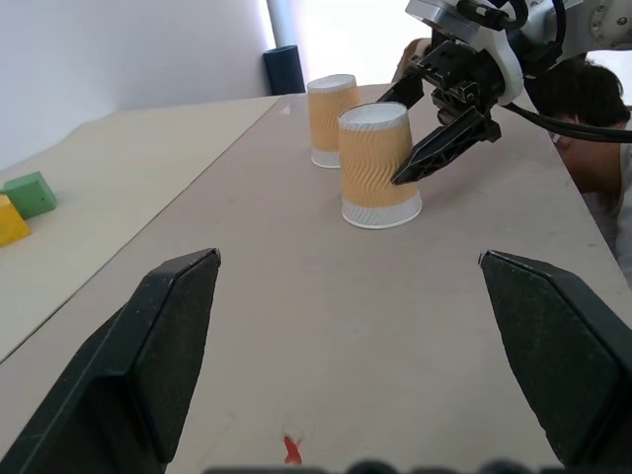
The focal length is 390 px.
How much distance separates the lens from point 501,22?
0.779ft

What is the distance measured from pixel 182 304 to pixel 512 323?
7.1cm

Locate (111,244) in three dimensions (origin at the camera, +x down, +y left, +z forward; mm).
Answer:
(5, 194, 369)

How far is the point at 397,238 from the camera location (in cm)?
29.7

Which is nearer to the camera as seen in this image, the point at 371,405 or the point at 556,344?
the point at 556,344

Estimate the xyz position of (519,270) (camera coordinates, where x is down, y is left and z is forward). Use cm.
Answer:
(0.7, -4.3, 8.1)

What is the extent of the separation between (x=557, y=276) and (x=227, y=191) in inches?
14.92

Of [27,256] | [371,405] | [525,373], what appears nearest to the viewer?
[525,373]

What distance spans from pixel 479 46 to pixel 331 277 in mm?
199

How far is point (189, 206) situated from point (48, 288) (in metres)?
0.145

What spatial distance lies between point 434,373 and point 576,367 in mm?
136

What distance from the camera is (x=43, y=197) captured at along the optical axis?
0.453 meters

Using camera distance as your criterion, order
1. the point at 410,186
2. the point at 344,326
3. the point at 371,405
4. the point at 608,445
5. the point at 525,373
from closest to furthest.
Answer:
1. the point at 608,445
2. the point at 525,373
3. the point at 371,405
4. the point at 344,326
5. the point at 410,186

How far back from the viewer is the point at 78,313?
29.1 cm

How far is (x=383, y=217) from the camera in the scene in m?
0.307

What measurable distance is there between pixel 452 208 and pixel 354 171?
0.088m

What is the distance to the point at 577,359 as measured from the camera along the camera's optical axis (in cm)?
6.8

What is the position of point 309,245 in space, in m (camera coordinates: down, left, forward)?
(0.005, 0.004, 0.310)

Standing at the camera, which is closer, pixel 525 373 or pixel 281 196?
pixel 525 373

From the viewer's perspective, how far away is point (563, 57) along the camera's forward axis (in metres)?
0.298

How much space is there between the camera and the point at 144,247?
1.160 feet

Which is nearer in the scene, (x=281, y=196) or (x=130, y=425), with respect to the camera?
(x=130, y=425)

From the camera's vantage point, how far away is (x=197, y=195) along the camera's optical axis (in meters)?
0.426
